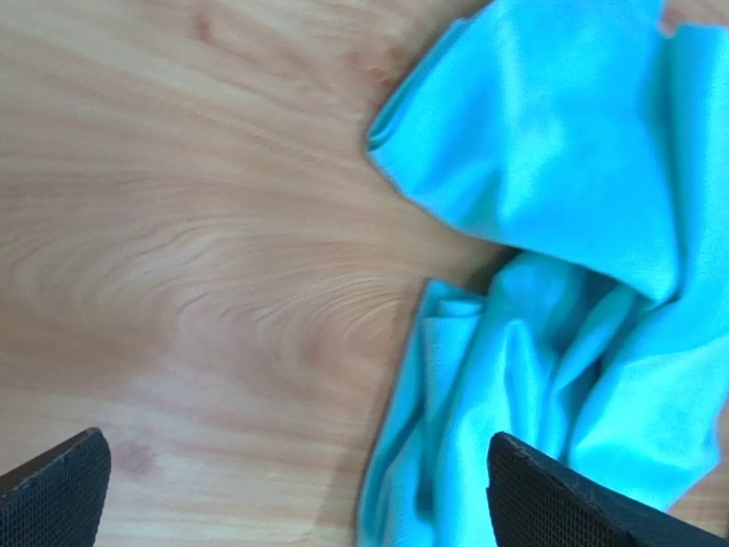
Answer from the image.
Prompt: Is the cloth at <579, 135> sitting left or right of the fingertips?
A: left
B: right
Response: B

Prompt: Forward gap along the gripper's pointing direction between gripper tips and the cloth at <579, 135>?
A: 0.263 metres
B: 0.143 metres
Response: B

